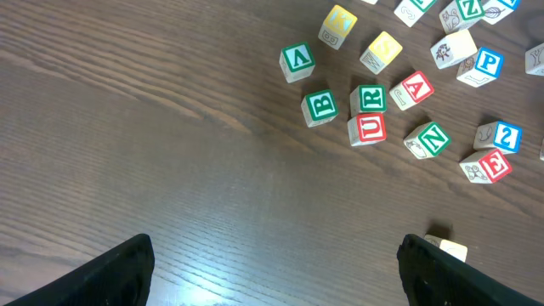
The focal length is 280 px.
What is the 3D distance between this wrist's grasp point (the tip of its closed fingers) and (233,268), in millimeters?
228

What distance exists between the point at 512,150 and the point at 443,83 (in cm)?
10.7

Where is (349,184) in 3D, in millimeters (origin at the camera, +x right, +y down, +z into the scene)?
(87, 36, 319)

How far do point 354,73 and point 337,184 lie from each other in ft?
0.446

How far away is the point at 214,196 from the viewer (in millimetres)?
307

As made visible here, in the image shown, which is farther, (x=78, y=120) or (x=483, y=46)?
(x=483, y=46)

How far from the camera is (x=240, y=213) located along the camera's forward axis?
307 millimetres

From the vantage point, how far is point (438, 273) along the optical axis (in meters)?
0.071

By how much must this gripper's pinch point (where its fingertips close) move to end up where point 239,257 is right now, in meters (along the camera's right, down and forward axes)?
(-0.037, 0.081, 0.206)

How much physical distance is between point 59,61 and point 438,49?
44.7cm

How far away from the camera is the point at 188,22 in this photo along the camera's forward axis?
0.330m

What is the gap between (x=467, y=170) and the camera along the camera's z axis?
1.059 feet

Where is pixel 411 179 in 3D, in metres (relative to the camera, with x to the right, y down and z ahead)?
(0.162, 0.031, 0.324)

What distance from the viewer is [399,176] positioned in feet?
1.061

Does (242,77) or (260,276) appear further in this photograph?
(242,77)

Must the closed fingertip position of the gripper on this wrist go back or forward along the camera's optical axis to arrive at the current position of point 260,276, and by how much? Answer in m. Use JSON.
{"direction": "forward", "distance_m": 0.205}

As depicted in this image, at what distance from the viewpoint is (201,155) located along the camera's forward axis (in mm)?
312

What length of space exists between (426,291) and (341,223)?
242mm

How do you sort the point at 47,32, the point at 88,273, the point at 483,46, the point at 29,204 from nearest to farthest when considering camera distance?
the point at 88,273
the point at 29,204
the point at 47,32
the point at 483,46

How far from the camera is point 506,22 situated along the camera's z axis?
357mm

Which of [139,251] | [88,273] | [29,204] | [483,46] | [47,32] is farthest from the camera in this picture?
[483,46]

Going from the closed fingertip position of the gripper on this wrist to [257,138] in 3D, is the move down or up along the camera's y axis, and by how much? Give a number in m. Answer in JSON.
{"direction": "up", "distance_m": 0.051}

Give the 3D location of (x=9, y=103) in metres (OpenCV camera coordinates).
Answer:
(-0.295, -0.056, 0.305)

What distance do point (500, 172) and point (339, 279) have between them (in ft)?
0.695

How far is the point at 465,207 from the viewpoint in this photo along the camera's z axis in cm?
32.4

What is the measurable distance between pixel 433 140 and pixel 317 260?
184 millimetres
